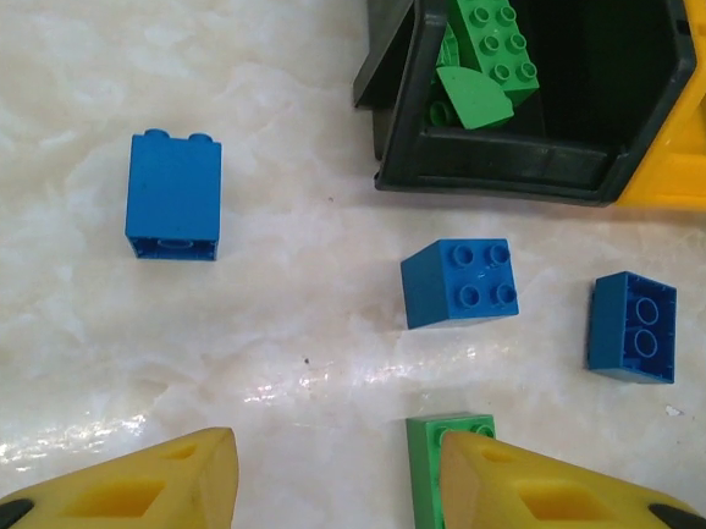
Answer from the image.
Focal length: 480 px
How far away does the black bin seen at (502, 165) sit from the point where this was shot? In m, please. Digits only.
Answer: 0.211
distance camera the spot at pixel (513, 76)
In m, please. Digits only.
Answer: 0.244
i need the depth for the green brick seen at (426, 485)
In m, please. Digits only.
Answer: 0.191
